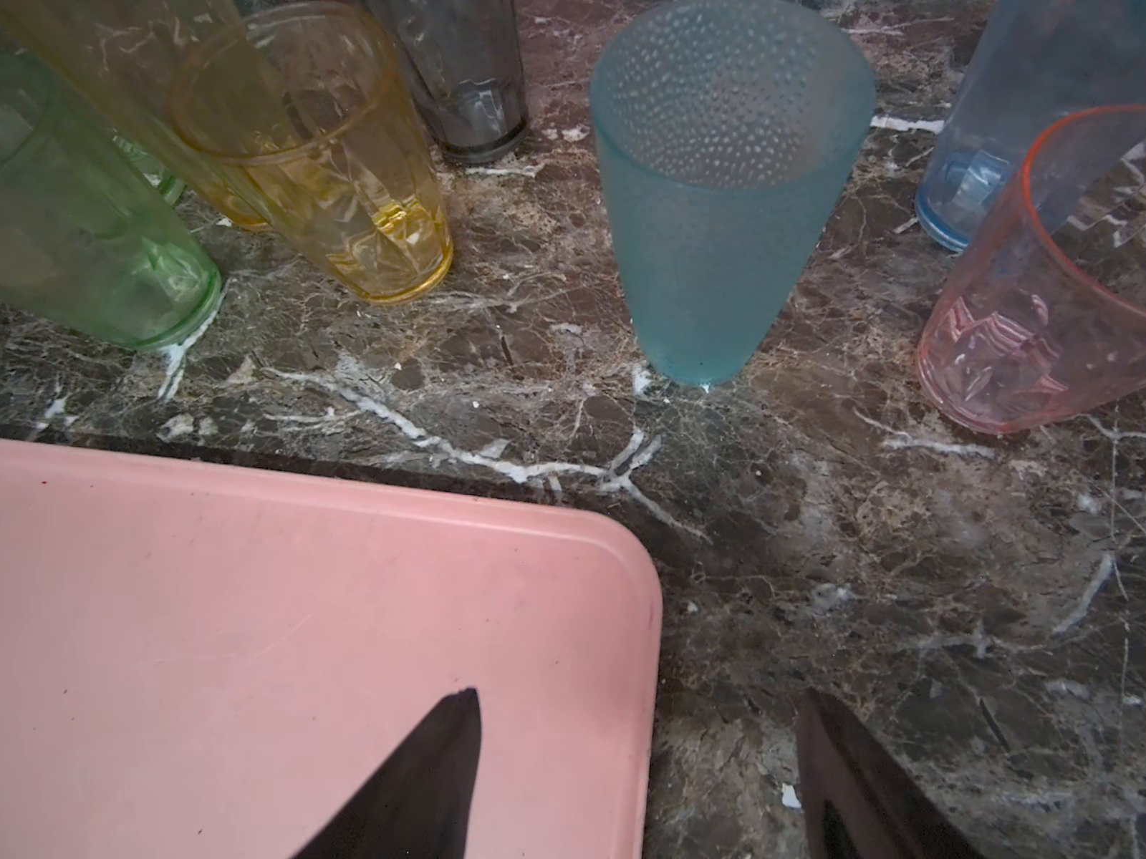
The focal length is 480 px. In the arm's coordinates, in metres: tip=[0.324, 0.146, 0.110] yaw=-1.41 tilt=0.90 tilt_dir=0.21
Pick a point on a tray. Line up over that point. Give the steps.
Tray: pixel (250, 595)
Going straight down, the gripper lands at: (644, 703)
Gap right in the image ≈ -0.164 m
Gap up in the image ≈ 0.039 m
Image right, in the arm's axes = (cos(yaw), sin(yaw)) = (cos(-1.41), sin(-1.41)) = (0.160, -0.987)
Image up, in the arm's axes = (-sin(yaw), cos(yaw)) = (0.987, 0.160)
Move = gap right · image right + gap up · image up = -0.164 · (0.160, -0.987) + 0.039 · (0.987, 0.160) = (0.012, 0.168) m
Target = tip + move = (0.324, 0.146) + (0.012, 0.168) = (0.336, 0.314) m
Distance to move = √(0.012² + 0.168²) = 0.168 m
Lined up before moving (within 0.02 m)? 0.168 ≥ 0.02, so no
